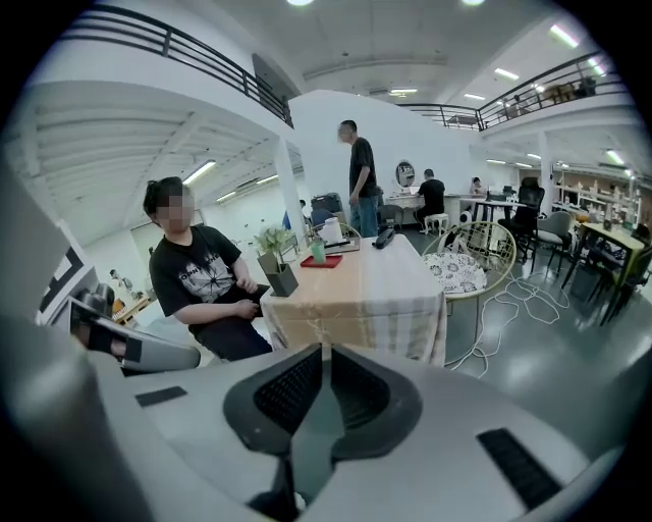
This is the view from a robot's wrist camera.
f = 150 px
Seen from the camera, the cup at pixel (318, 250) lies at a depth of 68.8 cm.
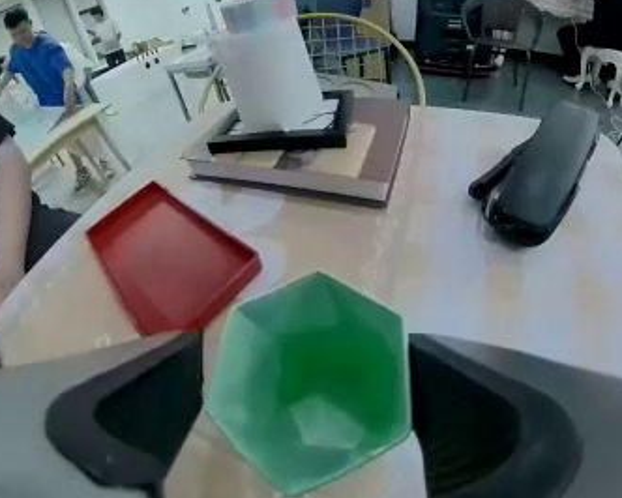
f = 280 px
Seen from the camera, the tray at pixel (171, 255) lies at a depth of 24.2 cm.
